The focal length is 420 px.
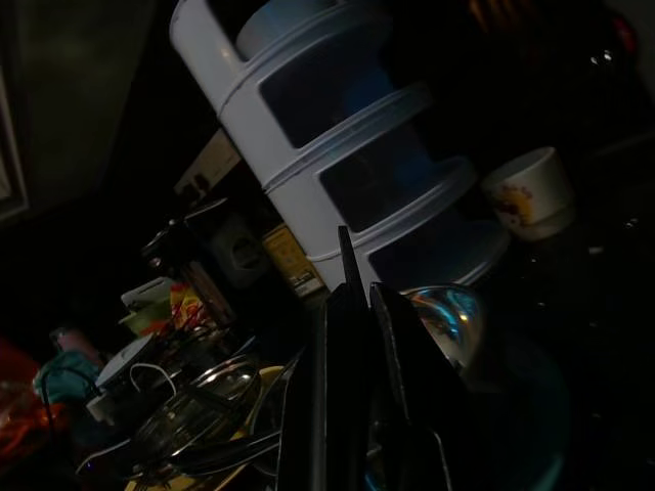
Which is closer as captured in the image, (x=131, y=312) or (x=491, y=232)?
(x=491, y=232)

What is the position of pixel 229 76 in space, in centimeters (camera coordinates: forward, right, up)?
(45.2, -10.8, 17.7)

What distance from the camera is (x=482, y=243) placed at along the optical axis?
48.4cm

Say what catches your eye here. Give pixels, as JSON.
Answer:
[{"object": "thin dark utensil", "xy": [348, 270]}]

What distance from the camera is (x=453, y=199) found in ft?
1.40

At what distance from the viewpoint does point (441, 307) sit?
26.5cm

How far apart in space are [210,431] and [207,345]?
430 mm

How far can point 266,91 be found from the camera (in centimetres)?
43.3

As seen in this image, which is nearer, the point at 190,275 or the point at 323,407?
the point at 323,407

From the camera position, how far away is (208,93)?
494mm

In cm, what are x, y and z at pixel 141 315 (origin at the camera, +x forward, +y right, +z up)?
(136.1, -61.5, -25.3)

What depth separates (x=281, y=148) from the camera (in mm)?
440

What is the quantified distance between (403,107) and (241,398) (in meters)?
0.32

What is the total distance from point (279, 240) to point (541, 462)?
647 mm

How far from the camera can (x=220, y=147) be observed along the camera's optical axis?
0.92 meters

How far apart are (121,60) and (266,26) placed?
1.865ft

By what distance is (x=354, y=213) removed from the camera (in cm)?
44.5

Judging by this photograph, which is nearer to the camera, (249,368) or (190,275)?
(249,368)
